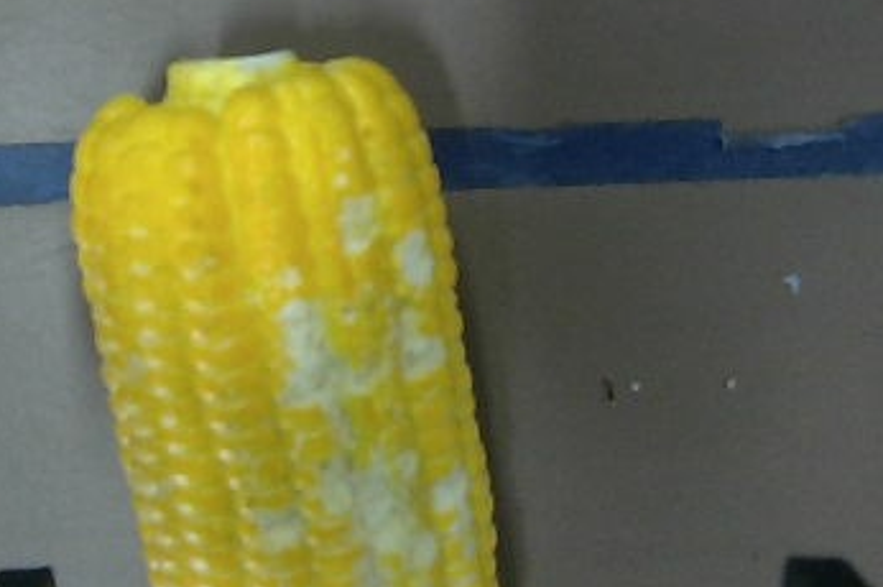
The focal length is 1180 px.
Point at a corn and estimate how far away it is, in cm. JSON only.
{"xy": [269, 271], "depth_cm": 14.7}
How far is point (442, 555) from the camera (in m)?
0.159
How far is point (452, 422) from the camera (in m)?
0.159
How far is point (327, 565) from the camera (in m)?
0.151
